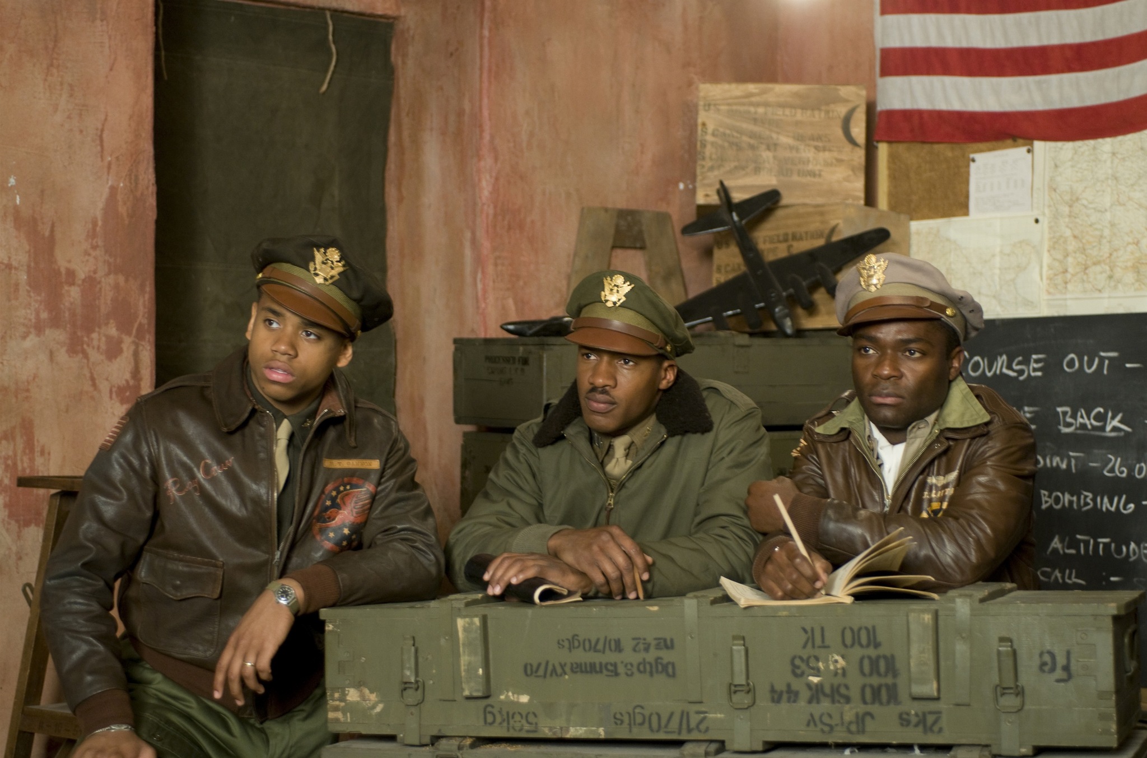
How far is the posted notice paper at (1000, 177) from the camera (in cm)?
515.2
